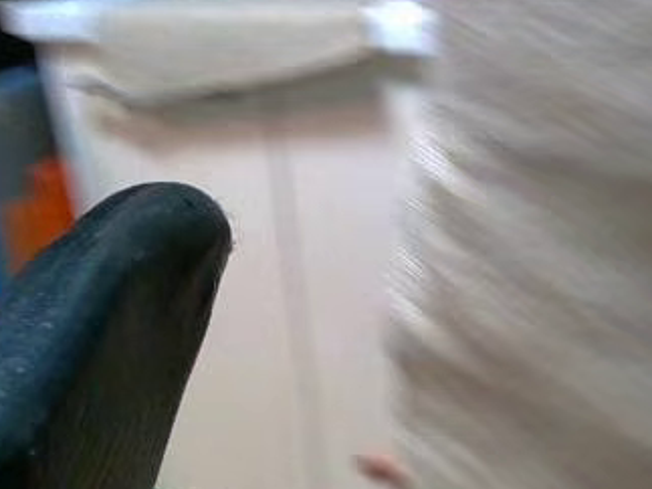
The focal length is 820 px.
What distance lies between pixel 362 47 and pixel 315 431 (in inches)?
18.11

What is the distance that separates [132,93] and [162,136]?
0.062 m

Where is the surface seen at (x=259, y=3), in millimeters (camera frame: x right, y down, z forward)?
(-70, -251, 839)

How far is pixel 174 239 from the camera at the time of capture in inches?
3.47

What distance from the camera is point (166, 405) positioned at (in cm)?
9.1

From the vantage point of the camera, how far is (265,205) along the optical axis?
2.961 feet

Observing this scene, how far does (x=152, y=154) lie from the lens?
93.4 centimetres

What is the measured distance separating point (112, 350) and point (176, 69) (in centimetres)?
81.6

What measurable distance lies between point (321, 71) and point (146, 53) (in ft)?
0.620

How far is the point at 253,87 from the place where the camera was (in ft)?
2.805

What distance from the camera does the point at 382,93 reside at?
806mm

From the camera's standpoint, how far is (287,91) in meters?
0.845

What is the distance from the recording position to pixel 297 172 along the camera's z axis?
874 mm

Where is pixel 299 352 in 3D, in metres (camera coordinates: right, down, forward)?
(-0.028, 0.121, 0.953)

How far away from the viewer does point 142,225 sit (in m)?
0.085

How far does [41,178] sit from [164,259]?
37.31 inches

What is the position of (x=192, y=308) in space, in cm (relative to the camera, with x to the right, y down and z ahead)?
(-1.5, 0.7, 9.5)

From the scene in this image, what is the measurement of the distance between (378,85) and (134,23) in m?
0.269
